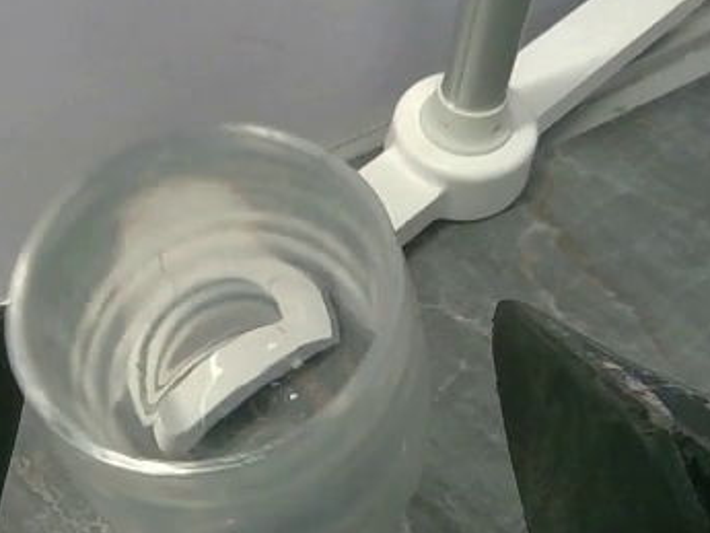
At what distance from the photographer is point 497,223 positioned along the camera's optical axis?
32.9 cm

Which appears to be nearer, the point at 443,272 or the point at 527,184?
the point at 443,272

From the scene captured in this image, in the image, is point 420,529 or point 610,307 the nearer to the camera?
point 420,529

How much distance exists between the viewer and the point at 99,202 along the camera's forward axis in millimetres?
125

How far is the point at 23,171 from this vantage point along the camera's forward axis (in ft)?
1.022

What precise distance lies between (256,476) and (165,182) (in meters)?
0.050

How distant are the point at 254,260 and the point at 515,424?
5.3 cm

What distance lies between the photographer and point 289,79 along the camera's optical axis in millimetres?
346

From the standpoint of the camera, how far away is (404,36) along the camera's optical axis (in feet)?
1.188

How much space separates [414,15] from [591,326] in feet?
0.504

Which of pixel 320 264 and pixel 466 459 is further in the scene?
pixel 466 459

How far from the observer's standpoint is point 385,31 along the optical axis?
0.354m

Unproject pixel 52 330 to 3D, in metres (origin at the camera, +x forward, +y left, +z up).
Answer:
(0.115, 0.045, -0.009)

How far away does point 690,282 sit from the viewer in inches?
12.33

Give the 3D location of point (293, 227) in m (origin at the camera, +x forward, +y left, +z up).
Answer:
(0.132, 0.010, 0.007)

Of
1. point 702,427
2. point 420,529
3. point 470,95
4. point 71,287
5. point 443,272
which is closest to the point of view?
point 702,427

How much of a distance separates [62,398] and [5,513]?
0.630ft

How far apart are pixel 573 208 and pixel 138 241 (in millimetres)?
237

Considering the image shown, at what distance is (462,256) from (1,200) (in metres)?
0.188

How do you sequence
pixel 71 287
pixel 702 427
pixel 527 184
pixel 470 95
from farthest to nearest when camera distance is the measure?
pixel 527 184 → pixel 470 95 → pixel 71 287 → pixel 702 427

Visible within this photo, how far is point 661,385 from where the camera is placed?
0.359 ft

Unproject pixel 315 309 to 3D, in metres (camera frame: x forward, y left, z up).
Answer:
(0.138, 0.007, -0.007)

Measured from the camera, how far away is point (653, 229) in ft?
1.067
